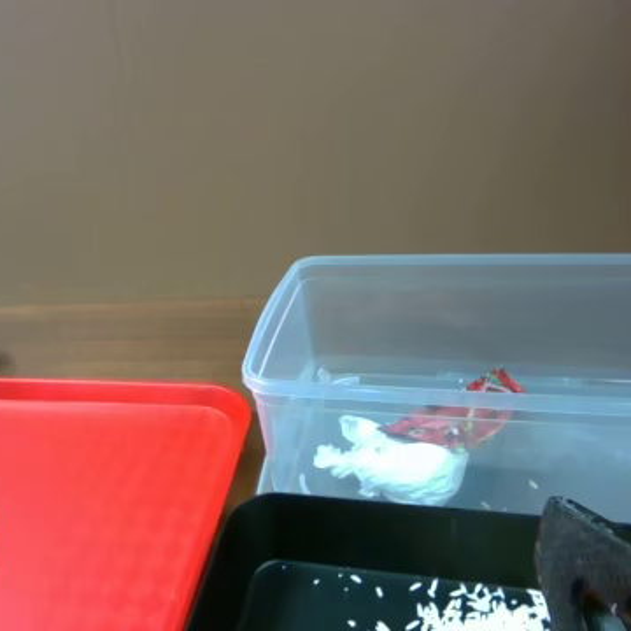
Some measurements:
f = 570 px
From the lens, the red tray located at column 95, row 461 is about 40.2 centimetres away.
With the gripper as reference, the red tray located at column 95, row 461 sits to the left.
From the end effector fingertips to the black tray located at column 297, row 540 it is 22.9 centimetres.
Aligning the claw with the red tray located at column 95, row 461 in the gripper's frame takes 12.0 centimetres left and 19.1 centimetres down.
